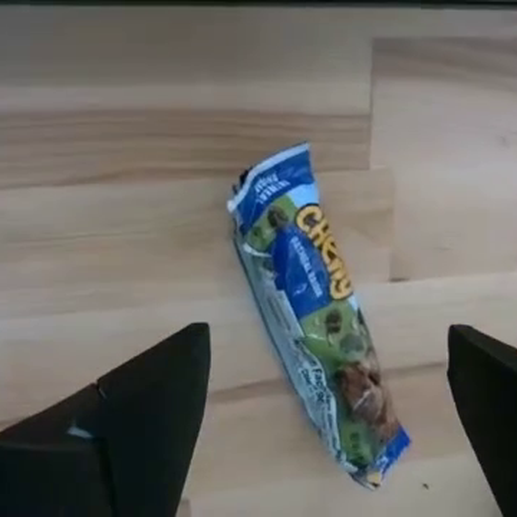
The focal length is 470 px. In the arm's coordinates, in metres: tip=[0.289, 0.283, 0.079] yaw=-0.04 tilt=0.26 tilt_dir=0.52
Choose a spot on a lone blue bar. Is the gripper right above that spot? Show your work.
Lone blue bar: pixel (318, 305)
Going straight down, the gripper lands at: (290, 296)
Error right in the picture: about 0.009 m
Error up in the picture: about -0.004 m
Picture right, in the arm's axes = (cos(yaw), sin(yaw)) = (cos(-0.04), sin(-0.04)) = (0.999, -0.040)
Picture up, in the arm's axes = (-sin(yaw), cos(yaw)) = (0.040, 0.999)
Move = error right * picture right + error up * picture up = 0.009 * (0.999, -0.040) + (-0.004) * (0.040, 0.999) = (0.009, -0.004) m
New position = tip + move = (0.289, 0.283) + (0.009, -0.004) = (0.298, 0.279) m
Distance to move = sqrt(0.009^2 + (-0.004)^2) = 0.010 m
Lined up (within 0.02 m)? 0.010 < 0.02, so yes
